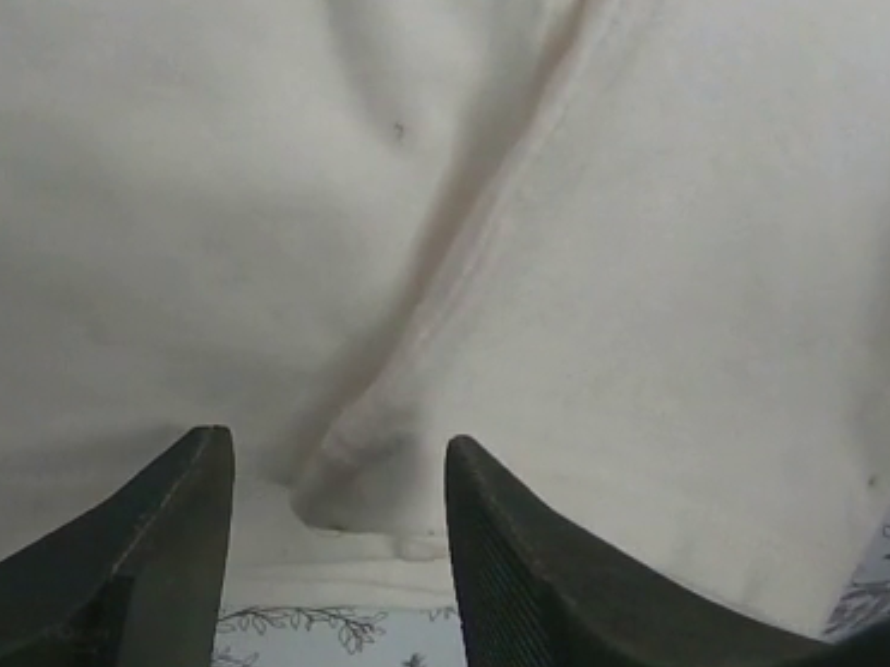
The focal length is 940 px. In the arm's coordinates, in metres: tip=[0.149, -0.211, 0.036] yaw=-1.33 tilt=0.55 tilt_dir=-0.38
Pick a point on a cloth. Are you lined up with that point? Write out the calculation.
Cloth: pixel (588, 116)
Where the gripper would land: (302, 412)
Gap right in the picture ≈ 0.050 m
Gap up in the picture ≈ 0.048 m
Picture right, in the arm's axes = (cos(yaw), sin(yaw)) = (cos(-1.33), sin(-1.33)) = (0.238, -0.971)
Picture up, in the arm's axes = (-sin(yaw), cos(yaw)) = (0.971, 0.238)
Move = gap right * picture right + gap up * picture up = 0.050 * (0.238, -0.971) + 0.048 * (0.971, 0.238) = (0.059, -0.037) m
New position = tip + move = (0.149, -0.211) + (0.059, -0.037) = (0.208, -0.248) m
Distance to move = sqrt(0.059^2 + (-0.037)^2) = 0.070 m
Lined up (within 0.02 m)? 0.070 >= 0.02, so no
